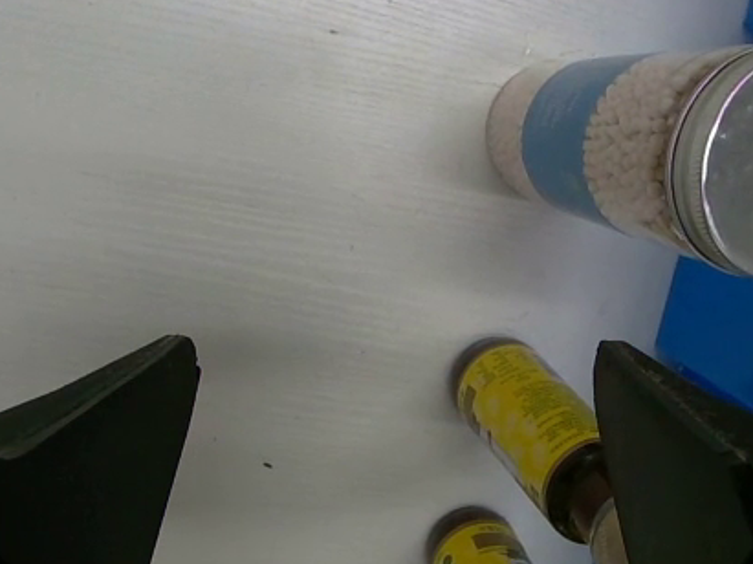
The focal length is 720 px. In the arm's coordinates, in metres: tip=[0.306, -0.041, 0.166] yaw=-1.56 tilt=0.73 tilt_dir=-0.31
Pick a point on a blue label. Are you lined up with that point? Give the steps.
Blue label: at (563, 107)
Where the gripper would land if lowered straight down: (306, 243)
Error right in the image ≈ 0.078 m
Error up in the image ≈ 0.052 m
Image right, in the arm's axes = (cos(yaw), sin(yaw)) = (cos(-1.56), sin(-1.56)) = (0.011, -1.000)
Image up, in the arm's axes = (-sin(yaw), cos(yaw)) = (1.000, 0.011)
Move = error right * image right + error up * image up = 0.078 * (0.011, -1.000) + 0.052 * (1.000, 0.011) = (0.053, -0.077) m
Target = tip + move = (0.306, -0.041) + (0.053, -0.077) = (0.359, -0.118) m
Length of the move = sqrt(0.053^2 + (-0.077)^2) = 0.093 m
Lined up (within 0.02 m)? 0.093 >= 0.02, so no
